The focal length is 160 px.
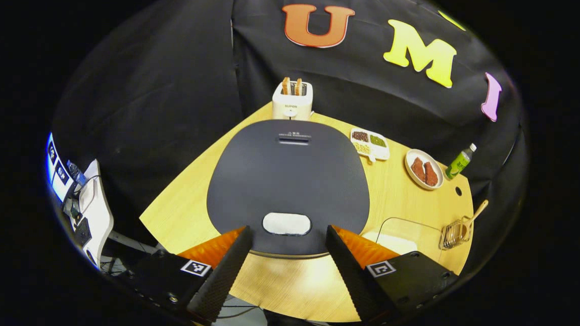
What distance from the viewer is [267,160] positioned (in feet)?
0.651

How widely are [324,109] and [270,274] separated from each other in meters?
0.763

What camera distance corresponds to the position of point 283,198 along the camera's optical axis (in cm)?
16.7

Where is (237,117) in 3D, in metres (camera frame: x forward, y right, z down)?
(0.908, -0.322, -0.310)

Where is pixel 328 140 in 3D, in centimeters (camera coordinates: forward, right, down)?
(23.1, 5.7, -3.8)

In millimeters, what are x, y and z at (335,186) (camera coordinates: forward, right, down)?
(179, 52, 31)

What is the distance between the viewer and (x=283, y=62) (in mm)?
618

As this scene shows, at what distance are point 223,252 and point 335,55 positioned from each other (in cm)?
77.3

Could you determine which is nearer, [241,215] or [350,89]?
[241,215]

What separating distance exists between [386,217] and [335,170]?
0.986ft

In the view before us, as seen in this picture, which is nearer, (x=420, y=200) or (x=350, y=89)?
(x=420, y=200)

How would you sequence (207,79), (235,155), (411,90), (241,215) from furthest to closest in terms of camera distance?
(207,79)
(411,90)
(235,155)
(241,215)

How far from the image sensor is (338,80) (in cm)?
60.7

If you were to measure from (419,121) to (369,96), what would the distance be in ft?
0.955

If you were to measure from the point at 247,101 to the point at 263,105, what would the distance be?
4.33 inches

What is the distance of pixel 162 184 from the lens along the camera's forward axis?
29.23 inches

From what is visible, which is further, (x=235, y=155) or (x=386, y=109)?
(x=386, y=109)

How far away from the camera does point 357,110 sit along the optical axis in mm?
676

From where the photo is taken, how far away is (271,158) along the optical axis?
0.659 feet

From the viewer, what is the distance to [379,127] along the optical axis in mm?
692

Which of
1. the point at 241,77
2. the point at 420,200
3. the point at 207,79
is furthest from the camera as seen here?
the point at 241,77

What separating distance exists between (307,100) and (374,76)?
1.312 ft

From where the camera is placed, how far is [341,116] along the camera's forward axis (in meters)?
0.731
